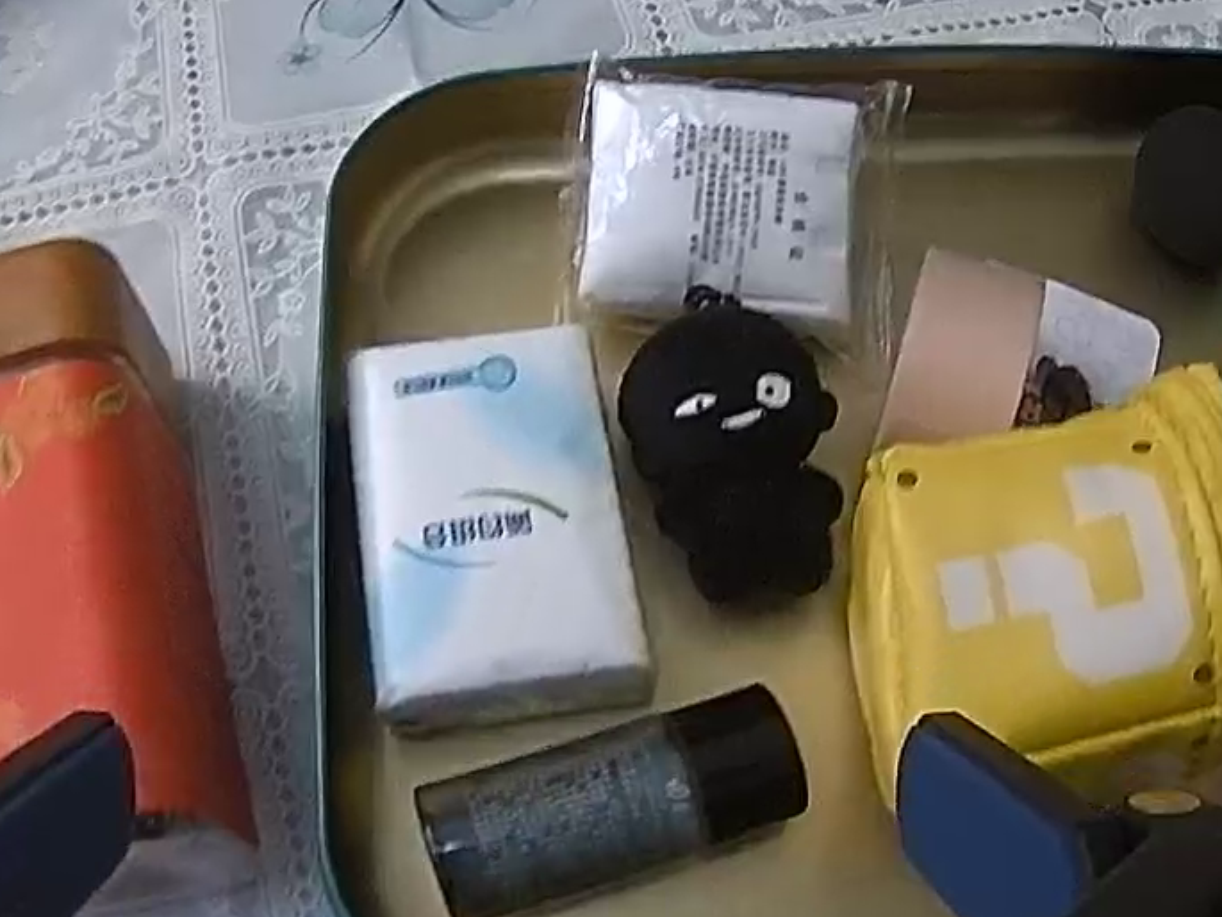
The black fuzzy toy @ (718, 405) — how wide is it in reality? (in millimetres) 41 mm.
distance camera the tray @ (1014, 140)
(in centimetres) 31.9 cm.
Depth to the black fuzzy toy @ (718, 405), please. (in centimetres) 25.6 cm.
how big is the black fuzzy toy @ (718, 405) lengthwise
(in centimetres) 6.1 cm.
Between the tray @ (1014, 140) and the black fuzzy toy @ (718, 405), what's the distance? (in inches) 5.0 in.
